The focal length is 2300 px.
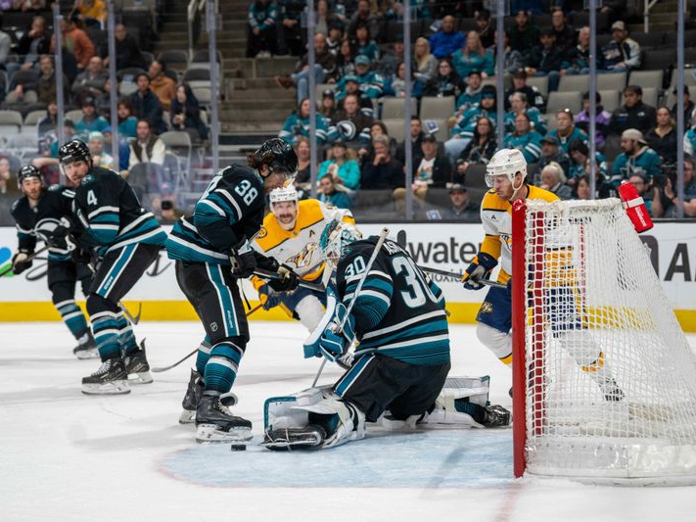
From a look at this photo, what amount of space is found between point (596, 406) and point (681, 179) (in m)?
8.91

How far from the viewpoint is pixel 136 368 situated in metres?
12.1

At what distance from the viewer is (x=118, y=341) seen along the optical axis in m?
11.6

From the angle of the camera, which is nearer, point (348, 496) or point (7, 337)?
point (348, 496)

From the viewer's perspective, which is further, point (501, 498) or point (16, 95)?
point (16, 95)

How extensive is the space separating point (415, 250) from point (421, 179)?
549 mm

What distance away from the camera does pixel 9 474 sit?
7867 millimetres

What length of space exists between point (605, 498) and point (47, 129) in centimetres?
1265

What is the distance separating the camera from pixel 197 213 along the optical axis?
8824 mm

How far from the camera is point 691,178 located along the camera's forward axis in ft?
52.9

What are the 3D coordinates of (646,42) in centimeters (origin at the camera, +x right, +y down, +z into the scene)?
(228, -167, 1752)

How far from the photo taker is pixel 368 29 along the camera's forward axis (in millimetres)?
18952

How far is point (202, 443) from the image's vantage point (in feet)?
28.9

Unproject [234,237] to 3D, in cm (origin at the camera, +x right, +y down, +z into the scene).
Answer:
(-44, -9, 889)

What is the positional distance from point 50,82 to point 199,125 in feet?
4.37

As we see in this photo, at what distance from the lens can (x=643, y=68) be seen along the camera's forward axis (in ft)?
56.6

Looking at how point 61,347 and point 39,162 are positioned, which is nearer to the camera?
point 61,347

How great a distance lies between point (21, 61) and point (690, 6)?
5.89 metres

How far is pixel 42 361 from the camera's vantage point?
14153 millimetres

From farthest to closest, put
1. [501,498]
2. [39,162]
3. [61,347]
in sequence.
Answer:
[39,162], [61,347], [501,498]

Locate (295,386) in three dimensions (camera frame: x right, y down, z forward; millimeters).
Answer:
(-272, 644, 11815)

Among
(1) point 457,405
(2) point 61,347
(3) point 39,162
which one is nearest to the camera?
(1) point 457,405

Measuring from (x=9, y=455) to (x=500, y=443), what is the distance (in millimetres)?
1822
